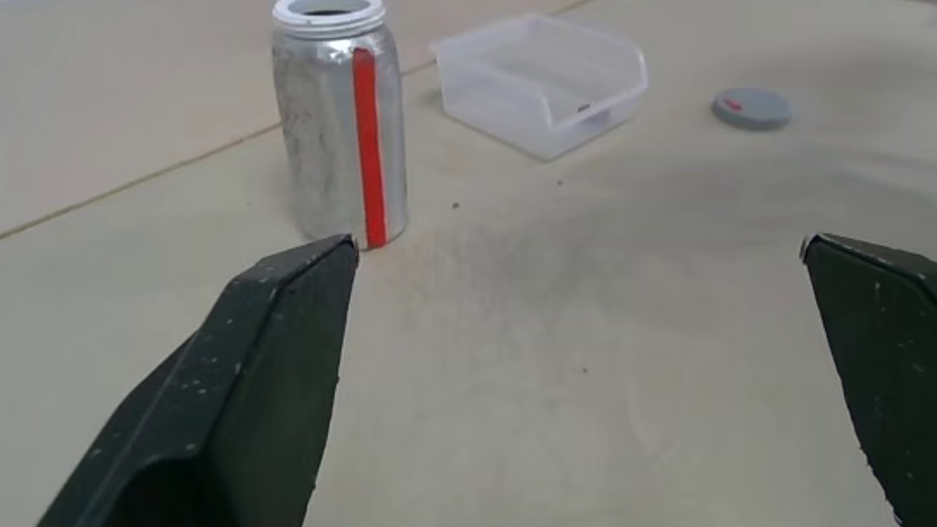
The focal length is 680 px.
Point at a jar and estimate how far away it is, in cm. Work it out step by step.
Pixel: (339, 118)
Endpoints: (282, 124), (402, 115)
Size in the image = sqrt((402 - 282)^2 + (124 - 115)^2) = 120 px
True size: about 4.9 cm
Depth = focal length * true size / size in the image = 680 * 4.9 / 120 = 27.8 cm
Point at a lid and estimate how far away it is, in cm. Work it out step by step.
Pixel: (751, 111)
Endpoints: (711, 109), (791, 109)
Size in the image = 791 - 711 = 80 px
True size: about 4.8 cm
Depth = focal length * true size / size in the image = 680 * 4.8 / 80 = 40.8 cm
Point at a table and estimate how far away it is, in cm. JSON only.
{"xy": [584, 323], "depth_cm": 25.9}
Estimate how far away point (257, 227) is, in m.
0.306
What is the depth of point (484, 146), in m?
0.375
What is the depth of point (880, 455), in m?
0.083
